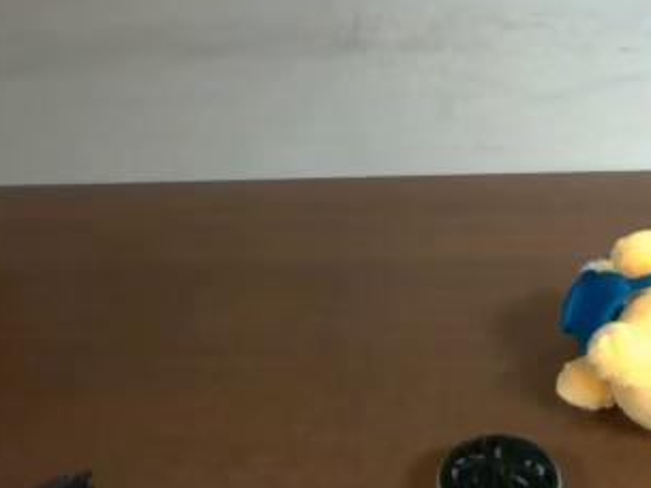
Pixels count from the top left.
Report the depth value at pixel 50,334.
~48.2 cm
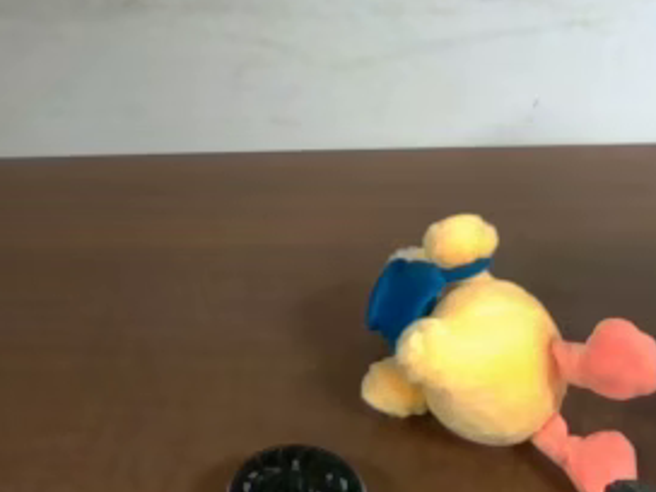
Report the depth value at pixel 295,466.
~30.0 cm
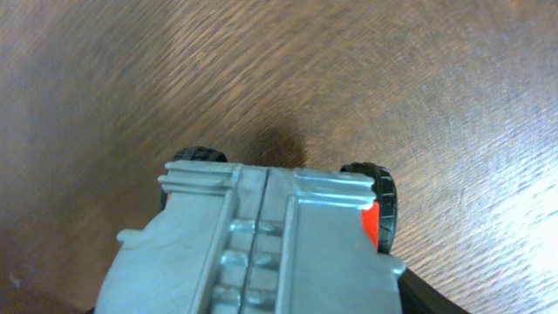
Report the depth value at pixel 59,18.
~15.6 cm
